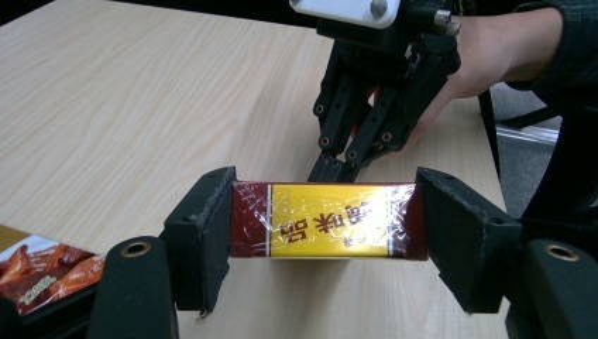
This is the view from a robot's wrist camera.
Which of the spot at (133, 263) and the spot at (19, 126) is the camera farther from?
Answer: the spot at (19, 126)
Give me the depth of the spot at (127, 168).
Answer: The spot at (127, 168) sits about 0.248m away.
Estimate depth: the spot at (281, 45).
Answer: It's about 0.390m away.
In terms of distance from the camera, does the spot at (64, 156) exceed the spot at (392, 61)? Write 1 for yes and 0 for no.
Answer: 1
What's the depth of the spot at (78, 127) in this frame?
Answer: Depth: 0.279m.
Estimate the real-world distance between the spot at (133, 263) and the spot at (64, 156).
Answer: About 0.256m apart.
